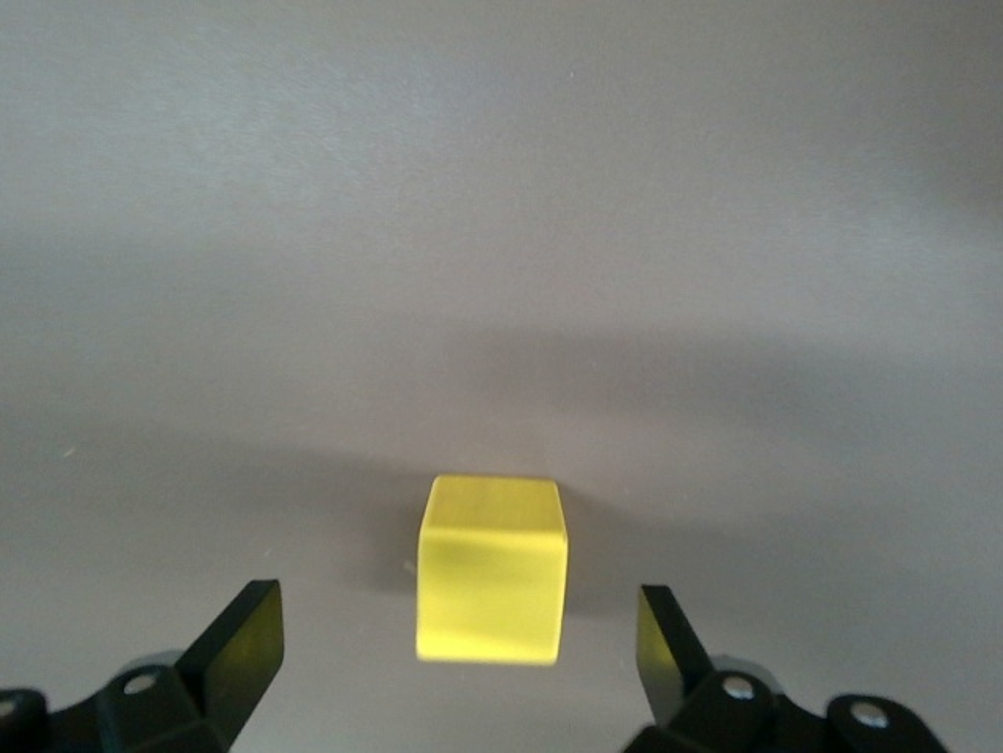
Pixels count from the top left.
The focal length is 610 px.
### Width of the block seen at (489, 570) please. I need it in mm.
The block seen at (489, 570): about 49 mm.

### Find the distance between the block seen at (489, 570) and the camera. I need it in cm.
Roughly 19.6 cm.

